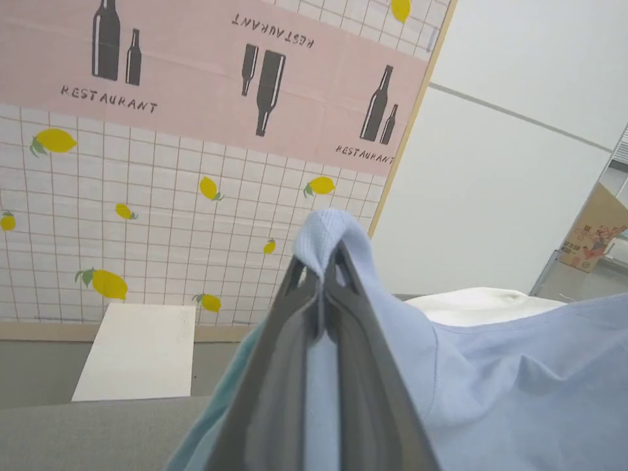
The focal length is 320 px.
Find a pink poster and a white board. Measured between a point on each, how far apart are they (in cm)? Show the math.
Pink poster: pixel (152, 86), depth ≈ 61.3 cm
White board: pixel (139, 353), depth ≈ 69.3 cm
Offset in the image plane ≈ 55.0 cm
Depth offset = 69.3 − 61.3 = 8.0 cm
Straight-line distance = √(offset in the image plane² + depth offset²) = √(55.0² + 8.0²) = 55.6 cm
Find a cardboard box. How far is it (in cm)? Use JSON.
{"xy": [596, 229], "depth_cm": 204.6}
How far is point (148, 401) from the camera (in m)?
0.422
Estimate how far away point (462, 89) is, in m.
0.989
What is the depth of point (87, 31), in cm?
54.8
